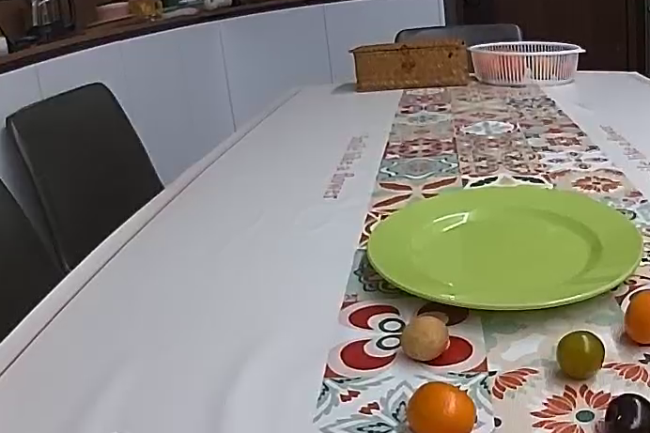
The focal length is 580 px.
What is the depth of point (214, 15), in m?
2.028
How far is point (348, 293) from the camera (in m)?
0.441
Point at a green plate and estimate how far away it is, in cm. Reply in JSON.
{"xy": [494, 246], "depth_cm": 47.4}
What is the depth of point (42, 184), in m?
0.992
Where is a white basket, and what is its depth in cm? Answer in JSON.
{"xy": [510, 64], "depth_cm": 119.0}
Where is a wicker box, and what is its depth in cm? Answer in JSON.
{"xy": [416, 64], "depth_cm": 122.8}
